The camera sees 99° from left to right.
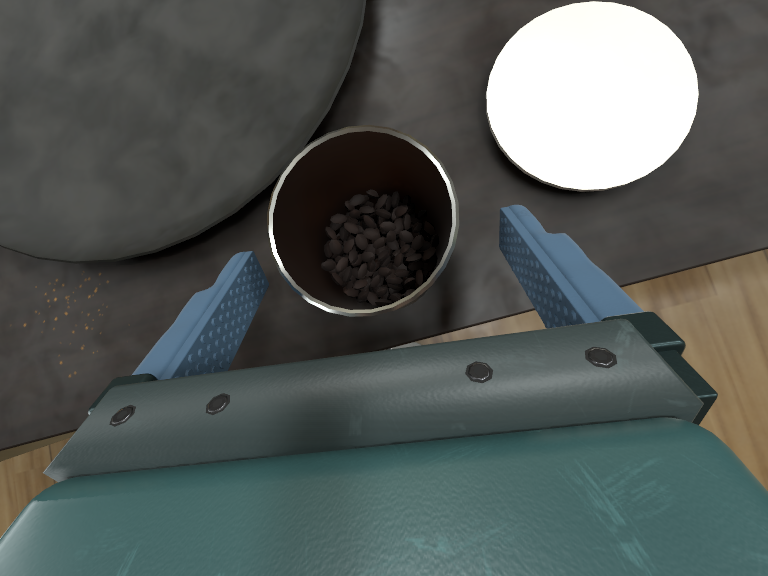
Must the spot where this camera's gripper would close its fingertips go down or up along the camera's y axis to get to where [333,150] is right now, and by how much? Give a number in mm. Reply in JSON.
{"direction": "up", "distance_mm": 40}

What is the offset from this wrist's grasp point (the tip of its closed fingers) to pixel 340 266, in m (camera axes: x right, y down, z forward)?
(-0.020, 0.006, 0.027)

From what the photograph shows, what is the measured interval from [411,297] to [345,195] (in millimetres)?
86

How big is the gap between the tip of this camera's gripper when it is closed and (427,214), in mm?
49

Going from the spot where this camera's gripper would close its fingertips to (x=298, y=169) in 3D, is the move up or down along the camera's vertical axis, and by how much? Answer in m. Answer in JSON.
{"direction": "up", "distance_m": 0.031}

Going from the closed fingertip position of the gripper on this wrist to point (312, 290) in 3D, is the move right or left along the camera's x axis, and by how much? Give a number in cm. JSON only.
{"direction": "left", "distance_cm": 2.6}

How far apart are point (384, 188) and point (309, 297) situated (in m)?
0.087

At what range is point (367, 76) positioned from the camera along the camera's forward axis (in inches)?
9.43

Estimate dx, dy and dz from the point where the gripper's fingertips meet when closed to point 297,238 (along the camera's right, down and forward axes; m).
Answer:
(-0.037, -0.005, 0.003)

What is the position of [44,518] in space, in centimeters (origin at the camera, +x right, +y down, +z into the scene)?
(-5.3, 3.6, 5.1)

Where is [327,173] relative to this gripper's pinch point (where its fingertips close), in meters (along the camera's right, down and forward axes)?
(-0.023, -0.035, 0.001)

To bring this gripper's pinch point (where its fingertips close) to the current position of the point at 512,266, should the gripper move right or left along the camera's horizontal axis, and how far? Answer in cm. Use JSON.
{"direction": "right", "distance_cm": 5.5}

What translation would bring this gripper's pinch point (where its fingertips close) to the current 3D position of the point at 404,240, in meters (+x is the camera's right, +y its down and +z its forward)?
(0.015, -0.008, 0.026)

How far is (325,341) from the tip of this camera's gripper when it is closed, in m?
0.100

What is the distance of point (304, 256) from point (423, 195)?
0.067 m

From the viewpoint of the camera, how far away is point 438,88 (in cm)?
23.2

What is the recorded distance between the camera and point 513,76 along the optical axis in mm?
216

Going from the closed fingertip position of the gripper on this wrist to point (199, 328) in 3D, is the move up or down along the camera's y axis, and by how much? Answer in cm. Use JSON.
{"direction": "down", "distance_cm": 3.2}

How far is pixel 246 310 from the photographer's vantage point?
138 mm

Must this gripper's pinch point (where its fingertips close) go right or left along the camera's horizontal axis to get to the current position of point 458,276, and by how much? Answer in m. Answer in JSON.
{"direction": "right", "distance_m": 0.054}
